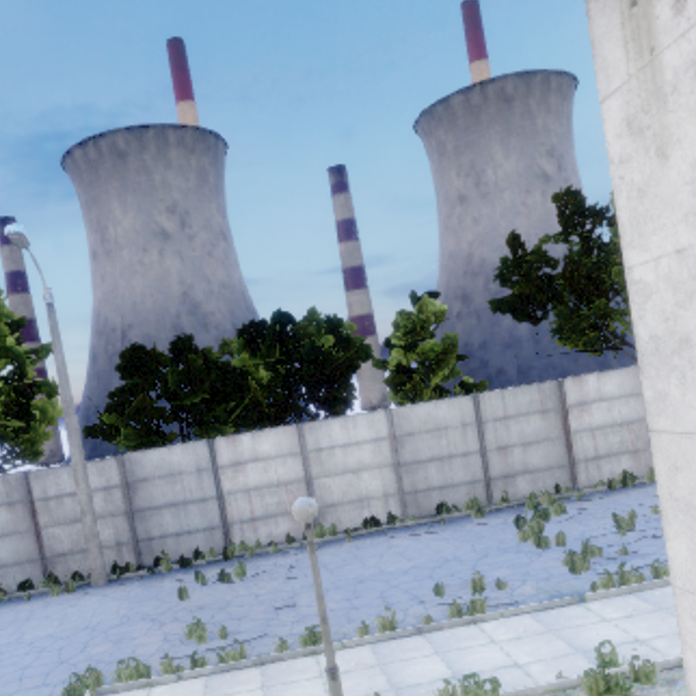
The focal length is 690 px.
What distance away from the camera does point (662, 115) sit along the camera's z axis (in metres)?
5.40

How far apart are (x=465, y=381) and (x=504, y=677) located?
17.6 metres

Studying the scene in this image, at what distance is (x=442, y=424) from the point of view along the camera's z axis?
22.7m

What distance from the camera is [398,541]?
64.9ft

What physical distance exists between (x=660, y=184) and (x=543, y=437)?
18672mm

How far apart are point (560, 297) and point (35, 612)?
23.5 meters

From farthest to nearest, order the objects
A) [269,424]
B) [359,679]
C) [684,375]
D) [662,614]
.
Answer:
[269,424], [662,614], [359,679], [684,375]

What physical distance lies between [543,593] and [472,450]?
30.4 feet

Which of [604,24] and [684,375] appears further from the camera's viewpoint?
[604,24]

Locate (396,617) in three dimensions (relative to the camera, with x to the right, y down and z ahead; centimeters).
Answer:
(93, 545, 1344)

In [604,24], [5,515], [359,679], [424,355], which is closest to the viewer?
[604,24]

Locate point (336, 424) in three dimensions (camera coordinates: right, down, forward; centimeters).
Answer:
(-47, 263, 2230)

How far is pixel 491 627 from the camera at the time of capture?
12.2 m

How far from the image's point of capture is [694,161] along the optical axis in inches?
201

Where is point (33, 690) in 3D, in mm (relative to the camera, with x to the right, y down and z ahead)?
(-5994, 6549, 12071)

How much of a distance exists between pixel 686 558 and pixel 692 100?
3.45m

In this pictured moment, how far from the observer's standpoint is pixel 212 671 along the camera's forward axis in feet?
38.5

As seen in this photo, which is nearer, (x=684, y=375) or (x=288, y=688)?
(x=684, y=375)

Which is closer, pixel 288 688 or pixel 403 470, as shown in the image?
pixel 288 688

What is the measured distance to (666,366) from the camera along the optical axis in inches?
223

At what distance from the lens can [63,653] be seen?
45.7ft

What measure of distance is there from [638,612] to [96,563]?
1469 cm

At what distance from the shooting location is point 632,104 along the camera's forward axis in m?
5.74
